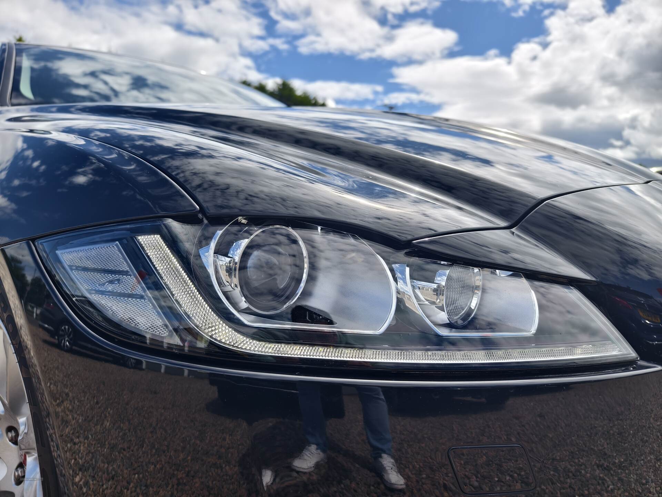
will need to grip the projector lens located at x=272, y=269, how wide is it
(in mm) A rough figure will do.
75 millimeters

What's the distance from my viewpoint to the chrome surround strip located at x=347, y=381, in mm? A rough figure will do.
794 millimeters

